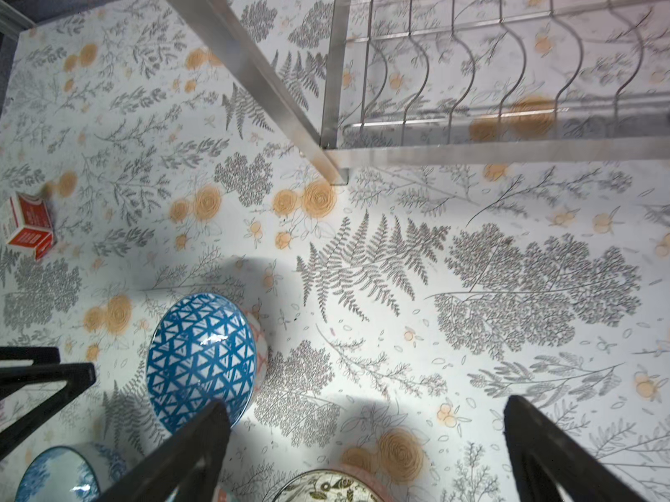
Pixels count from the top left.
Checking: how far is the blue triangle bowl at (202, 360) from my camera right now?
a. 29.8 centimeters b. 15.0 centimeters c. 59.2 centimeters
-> a. 29.8 centimeters
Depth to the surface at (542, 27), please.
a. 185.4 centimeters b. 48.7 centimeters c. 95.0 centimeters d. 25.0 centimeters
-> d. 25.0 centimeters
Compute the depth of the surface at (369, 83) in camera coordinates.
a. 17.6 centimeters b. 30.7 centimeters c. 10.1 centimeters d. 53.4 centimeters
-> b. 30.7 centimeters
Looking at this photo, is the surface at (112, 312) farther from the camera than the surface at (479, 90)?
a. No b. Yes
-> b. Yes
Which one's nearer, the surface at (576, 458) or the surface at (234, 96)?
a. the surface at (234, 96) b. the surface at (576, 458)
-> b. the surface at (576, 458)
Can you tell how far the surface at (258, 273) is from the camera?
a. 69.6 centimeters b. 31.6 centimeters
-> b. 31.6 centimeters
